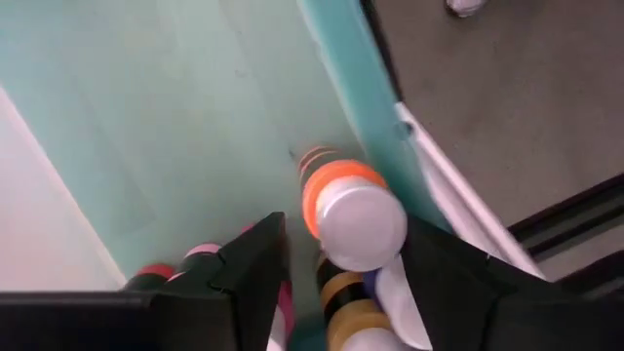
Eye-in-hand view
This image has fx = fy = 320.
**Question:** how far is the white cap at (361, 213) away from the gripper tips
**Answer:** 16 millimetres

